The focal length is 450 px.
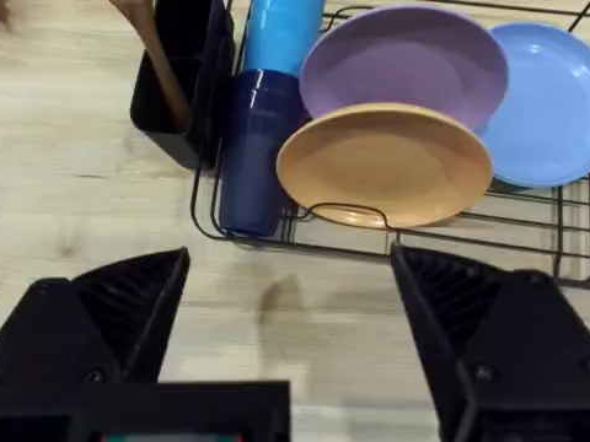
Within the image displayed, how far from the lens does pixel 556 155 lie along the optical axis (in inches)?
18.08

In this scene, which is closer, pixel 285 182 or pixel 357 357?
pixel 285 182

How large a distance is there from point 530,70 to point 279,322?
0.373m

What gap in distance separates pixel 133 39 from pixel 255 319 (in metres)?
0.356

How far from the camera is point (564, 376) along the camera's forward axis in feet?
0.369

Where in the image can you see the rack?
(401, 240)

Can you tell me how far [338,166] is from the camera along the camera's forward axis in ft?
1.322

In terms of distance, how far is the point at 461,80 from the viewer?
1.305 feet

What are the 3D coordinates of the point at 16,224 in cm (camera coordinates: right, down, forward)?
(-29.9, 0.3, 47.4)

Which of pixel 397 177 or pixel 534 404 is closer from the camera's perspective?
pixel 534 404

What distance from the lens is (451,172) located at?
0.388 meters

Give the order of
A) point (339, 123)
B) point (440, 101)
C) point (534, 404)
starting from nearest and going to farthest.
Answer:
point (534, 404) < point (339, 123) < point (440, 101)

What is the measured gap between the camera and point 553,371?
114 mm

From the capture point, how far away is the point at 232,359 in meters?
0.443

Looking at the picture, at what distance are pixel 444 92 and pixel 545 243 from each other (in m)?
0.192

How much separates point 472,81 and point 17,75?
496 millimetres

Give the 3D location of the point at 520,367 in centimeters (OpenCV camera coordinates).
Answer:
(5.7, 3.7, 11.6)

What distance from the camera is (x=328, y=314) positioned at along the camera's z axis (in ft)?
1.485
